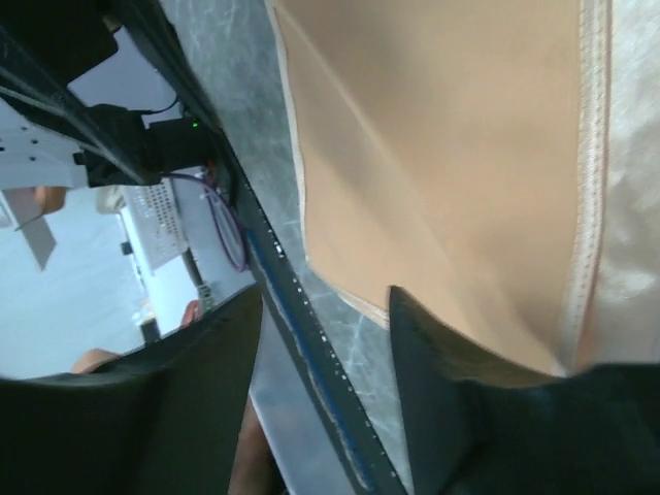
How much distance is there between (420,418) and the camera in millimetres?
83

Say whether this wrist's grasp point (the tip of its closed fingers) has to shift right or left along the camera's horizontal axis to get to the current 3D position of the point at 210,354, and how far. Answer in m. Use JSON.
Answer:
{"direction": "left", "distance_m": 0.022}

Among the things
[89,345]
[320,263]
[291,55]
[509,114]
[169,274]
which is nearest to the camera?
[509,114]

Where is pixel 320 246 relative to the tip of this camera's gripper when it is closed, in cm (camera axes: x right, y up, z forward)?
(-0.8, 1.7, 15.0)

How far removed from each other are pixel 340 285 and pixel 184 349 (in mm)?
201

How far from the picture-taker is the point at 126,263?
2697mm

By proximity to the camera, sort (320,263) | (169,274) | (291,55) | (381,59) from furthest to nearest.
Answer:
(169,274)
(320,263)
(291,55)
(381,59)

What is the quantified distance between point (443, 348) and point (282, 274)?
0.339 m

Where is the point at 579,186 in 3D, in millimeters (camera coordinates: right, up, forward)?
(75, 18, 124)

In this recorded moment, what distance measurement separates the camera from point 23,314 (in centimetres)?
242.7

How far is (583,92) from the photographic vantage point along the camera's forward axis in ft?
0.382

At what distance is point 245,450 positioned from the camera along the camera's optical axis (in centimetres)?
92.5

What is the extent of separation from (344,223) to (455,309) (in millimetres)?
99

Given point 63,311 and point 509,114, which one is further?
point 63,311

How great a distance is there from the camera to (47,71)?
0.158m

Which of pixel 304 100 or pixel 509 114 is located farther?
pixel 304 100

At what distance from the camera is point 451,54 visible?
0.154 m

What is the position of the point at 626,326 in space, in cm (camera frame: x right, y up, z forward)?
(8.9, -2.5, 12.3)

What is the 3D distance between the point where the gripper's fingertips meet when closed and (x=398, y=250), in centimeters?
8.2

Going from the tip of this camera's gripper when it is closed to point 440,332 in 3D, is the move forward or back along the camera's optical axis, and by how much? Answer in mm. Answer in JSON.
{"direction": "back", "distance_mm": 51}

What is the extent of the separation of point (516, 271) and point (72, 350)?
2874mm

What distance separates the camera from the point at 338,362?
1.156ft

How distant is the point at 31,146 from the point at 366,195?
0.368 metres

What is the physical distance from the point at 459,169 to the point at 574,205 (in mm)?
50

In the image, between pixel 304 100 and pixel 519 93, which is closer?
pixel 519 93

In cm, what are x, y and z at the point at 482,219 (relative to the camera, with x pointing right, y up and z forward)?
(5.8, 1.0, 16.2)

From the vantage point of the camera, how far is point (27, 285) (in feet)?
8.187
